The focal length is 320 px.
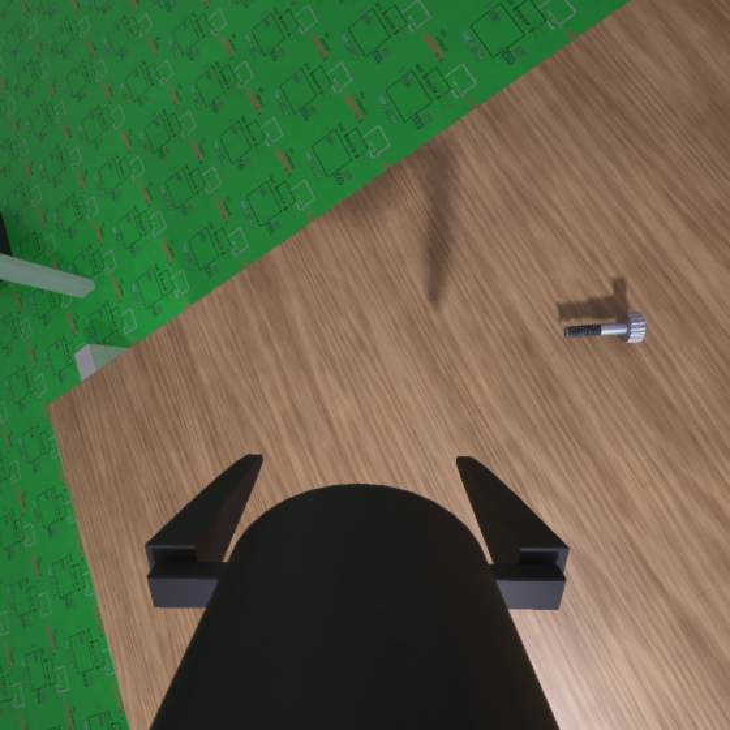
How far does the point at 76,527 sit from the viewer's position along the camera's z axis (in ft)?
4.778

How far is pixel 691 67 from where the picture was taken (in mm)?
206

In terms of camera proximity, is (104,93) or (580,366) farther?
(104,93)

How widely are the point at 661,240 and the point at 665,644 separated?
24.7 cm

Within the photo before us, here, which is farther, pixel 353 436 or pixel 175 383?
pixel 175 383

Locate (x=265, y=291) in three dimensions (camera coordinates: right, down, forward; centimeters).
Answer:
(-9.1, -6.7, 29.1)

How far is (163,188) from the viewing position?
1.435m

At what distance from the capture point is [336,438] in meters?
0.261

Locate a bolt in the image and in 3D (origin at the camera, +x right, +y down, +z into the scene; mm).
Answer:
[623, 329], at (159, -22, 196)

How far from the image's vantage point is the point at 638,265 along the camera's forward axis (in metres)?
0.207

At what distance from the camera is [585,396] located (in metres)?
0.211

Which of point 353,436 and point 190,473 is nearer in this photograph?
point 353,436

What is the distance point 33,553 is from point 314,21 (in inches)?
104.66

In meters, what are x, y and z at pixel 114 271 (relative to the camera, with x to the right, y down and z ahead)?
(-1.173, -0.436, 1.494)

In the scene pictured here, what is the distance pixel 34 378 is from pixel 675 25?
235.7cm

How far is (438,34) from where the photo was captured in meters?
1.099

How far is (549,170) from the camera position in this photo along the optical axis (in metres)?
0.227

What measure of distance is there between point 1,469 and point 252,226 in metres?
1.823
